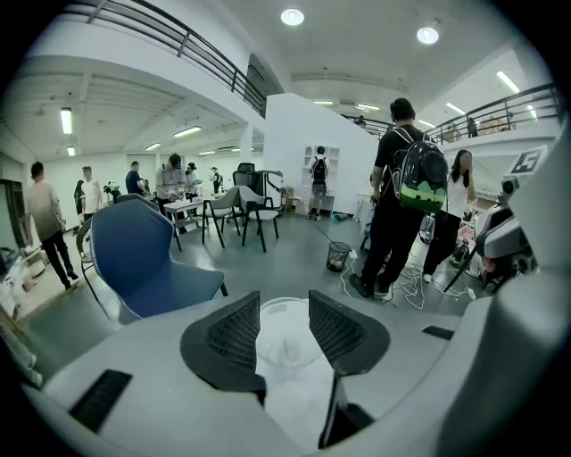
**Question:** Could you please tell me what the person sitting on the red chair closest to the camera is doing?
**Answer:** The closest chair is blue and empty.

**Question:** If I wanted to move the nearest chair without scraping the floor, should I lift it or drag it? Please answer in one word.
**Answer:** Lift

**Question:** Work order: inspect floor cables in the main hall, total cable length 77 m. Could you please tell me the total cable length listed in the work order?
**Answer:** The work order lists a total cable length of 77 m.

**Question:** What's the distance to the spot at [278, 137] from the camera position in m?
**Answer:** around 4.03 m

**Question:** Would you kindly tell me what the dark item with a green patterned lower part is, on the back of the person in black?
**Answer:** It is a backpack.

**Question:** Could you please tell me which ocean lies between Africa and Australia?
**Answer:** The Indian Ocean

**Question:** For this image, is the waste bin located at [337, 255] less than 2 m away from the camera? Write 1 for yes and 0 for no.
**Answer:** 1

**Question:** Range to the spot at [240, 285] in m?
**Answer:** around 1.26 m

